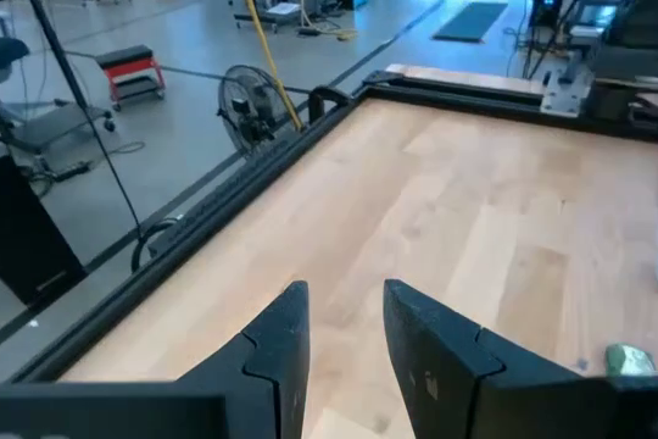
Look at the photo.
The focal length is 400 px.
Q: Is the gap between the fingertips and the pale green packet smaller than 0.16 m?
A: no
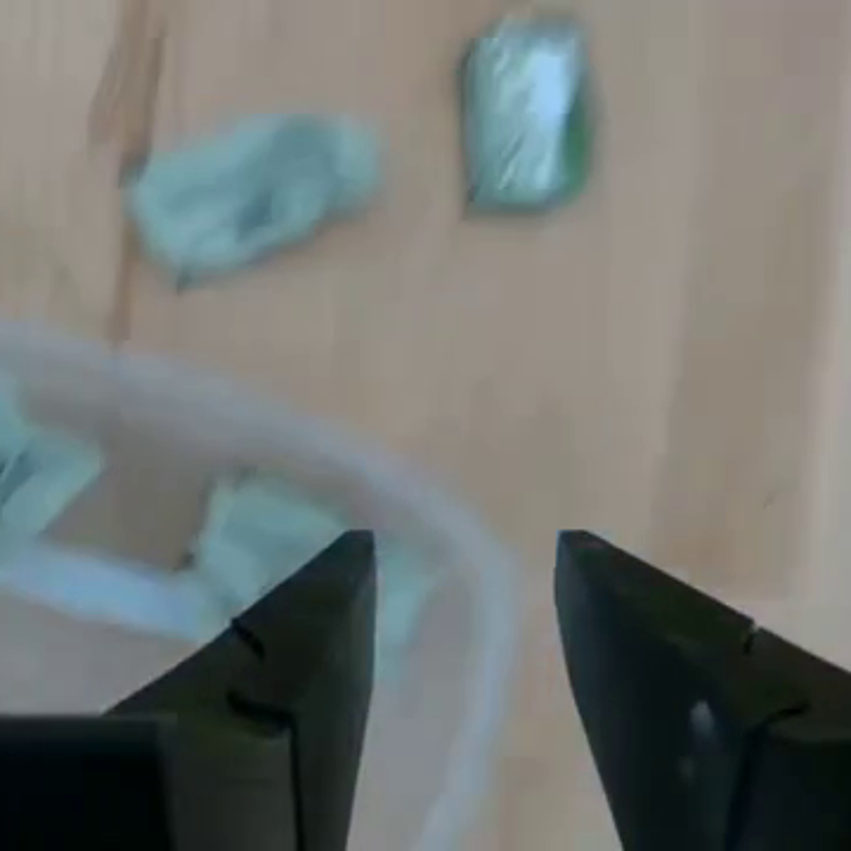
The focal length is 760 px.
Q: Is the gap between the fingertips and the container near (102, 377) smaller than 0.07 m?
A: no
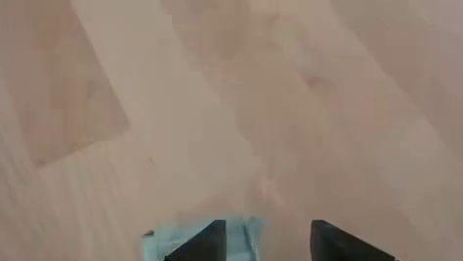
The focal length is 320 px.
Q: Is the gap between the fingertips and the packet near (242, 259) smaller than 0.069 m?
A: yes
